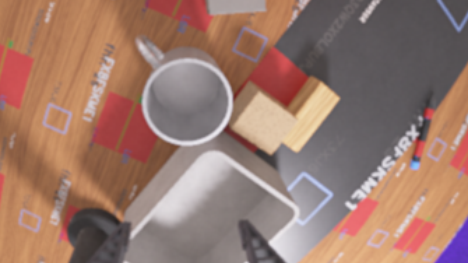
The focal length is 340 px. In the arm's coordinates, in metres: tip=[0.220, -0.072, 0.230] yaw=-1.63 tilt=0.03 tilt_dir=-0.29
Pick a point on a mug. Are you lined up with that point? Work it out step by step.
Mug: at (185, 94)
Where the gripper would land: (181, 81)
Gap right in the image ≈ 0.004 m
Gap up in the image ≈ -0.016 m
Image right, in the arm's axes = (cos(yaw), sin(yaw)) = (cos(-1.63), sin(-1.63)) = (-0.059, -0.998)
Image up, in the arm's axes = (-sin(yaw), cos(yaw)) = (0.998, -0.059)
Move = gap right · image right + gap up · image up = 0.004 · (-0.059, -0.998) + (-0.016) · (0.998, -0.059) = (-0.016, -0.003) m
Target = tip + move = (0.220, -0.072) + (-0.016, -0.003) = (0.204, -0.075) m
Distance to move = √((-0.016)² + (-0.003)²) = 0.016 m
Lined up (within 0.02 m)? 0.016 < 0.02, so yes
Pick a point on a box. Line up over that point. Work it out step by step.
Box: at (260, 118)
Where the gripper would land: (181, 81)
Gap right in the image ≈ 0.087 m
Gap up in the image ≈ -0.031 m
Image right, in the arm's axes = (cos(yaw), sin(yaw)) = (cos(-1.63), sin(-1.63)) = (-0.059, -0.998)
Image up, in the arm's axes = (-sin(yaw), cos(yaw)) = (0.998, -0.059)
Move = gap right · image right + gap up · image up = 0.087 · (-0.059, -0.998) + (-0.031) · (0.998, -0.059) = (-0.036, -0.085) m
Target = tip + move = (0.220, -0.072) + (-0.036, -0.085) = (0.184, -0.157) m
Distance to move = √((-0.036)² + (-0.085)²) = 0.092 m
Lined up before moving (within 0.02 m)? 0.092 ≥ 0.02, so no
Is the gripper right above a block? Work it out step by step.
Block: at (309, 111)
Where the gripper would land: (181, 81)
Gap right in the image ≈ 0.153 m
Gap up in the image ≈ -0.030 m
Image right, in the arm's axes = (cos(yaw), sin(yaw)) = (cos(-1.63), sin(-1.63)) = (-0.059, -0.998)
Image up, in the arm's axes = (-sin(yaw), cos(yaw)) = (0.998, -0.059)
Move = gap right · image right + gap up · image up = 0.153 · (-0.059, -0.998) + (-0.030) · (0.998, -0.059) = (-0.039, -0.151) m
Target = tip + move = (0.220, -0.072) + (-0.039, -0.151) = (0.181, -0.223) m
Distance to move = √((-0.039)² + (-0.151)²) = 0.156 m
Lined up (within 0.02 m)? 0.156 ≥ 0.02, so no
